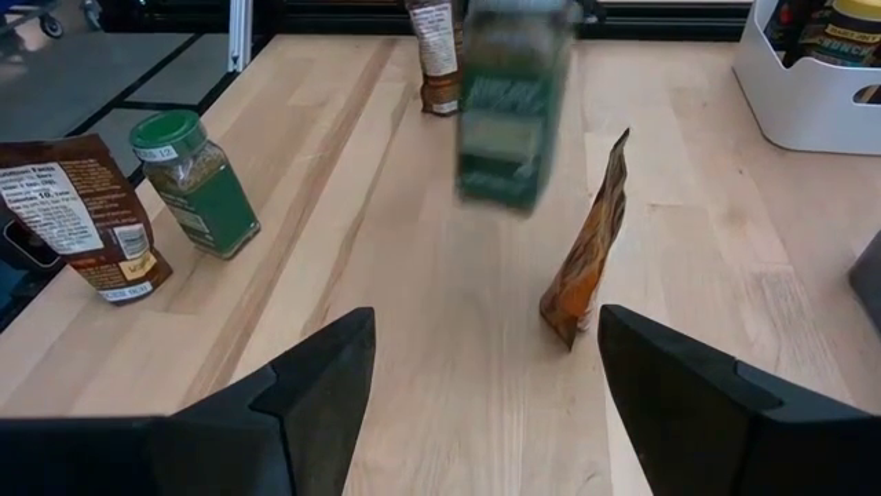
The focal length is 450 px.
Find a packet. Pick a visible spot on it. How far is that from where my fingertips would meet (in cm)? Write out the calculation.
Where the fingertips would meet: at (485, 326), depth: about 10.9 cm
Packet: at (69, 197), depth: about 28.1 cm
Ahead = object depth - fingertip depth = 28.1 - 10.9 = 17.2 cm
Right of the fingertips: about -24.9 cm
Down from the fingertips: about -5.2 cm
Total distance = sqrt(ahead^2 + right^2 + down^2) = sqrt(17.2^2 + (-24.9)^2 + (-5.2)^2) = 30.7 cm
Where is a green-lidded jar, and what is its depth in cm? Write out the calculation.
Pixel: (187, 170)
Edge pixels: (151, 116), (242, 246)
Apparent span = sqrt((242 - 151)^2 + (246 - 116)^2) = 159 px
True span: about 11.0 cm
Distance = focal length * true span / apparent span = 450 * 11.0 / 159 = 31.1 cm
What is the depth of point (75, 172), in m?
0.274
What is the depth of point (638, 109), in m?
0.462
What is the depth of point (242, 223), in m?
0.349
